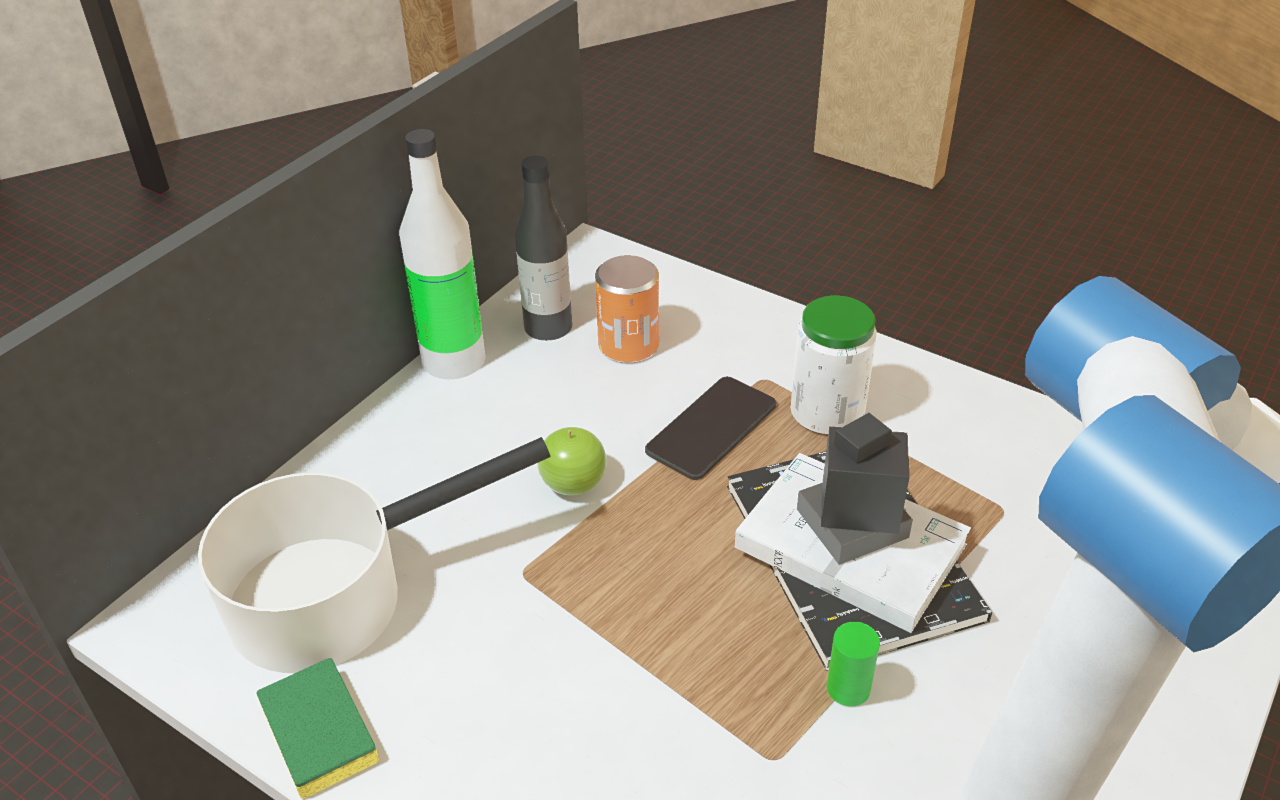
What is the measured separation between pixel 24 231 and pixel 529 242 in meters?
2.540

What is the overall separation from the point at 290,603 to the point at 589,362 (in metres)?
0.458

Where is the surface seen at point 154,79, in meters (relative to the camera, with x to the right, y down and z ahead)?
(-1.430, -0.944, 3.590)

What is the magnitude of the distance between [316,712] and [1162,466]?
780 mm

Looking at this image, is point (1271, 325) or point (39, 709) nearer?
point (39, 709)

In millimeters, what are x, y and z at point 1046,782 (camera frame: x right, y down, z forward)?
(210, 197, 629)

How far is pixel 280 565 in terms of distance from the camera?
122.2cm

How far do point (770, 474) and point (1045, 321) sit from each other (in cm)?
58.6

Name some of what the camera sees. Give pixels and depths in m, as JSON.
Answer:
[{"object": "phone", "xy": [710, 427], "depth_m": 1.355}, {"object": "box", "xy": [865, 487], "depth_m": 1.118}]

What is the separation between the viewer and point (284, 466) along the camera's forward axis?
4.372 ft

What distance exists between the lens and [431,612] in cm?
118.1

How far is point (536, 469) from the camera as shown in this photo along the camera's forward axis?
52.12 inches

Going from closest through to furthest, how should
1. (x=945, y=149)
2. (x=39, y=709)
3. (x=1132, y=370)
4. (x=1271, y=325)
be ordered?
(x=1132, y=370) → (x=39, y=709) → (x=1271, y=325) → (x=945, y=149)

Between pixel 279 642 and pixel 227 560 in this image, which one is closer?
pixel 279 642

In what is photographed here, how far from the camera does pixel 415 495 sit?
3.799ft

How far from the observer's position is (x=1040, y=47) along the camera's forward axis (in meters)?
4.110

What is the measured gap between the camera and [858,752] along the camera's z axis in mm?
1061

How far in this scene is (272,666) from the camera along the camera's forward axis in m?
1.127
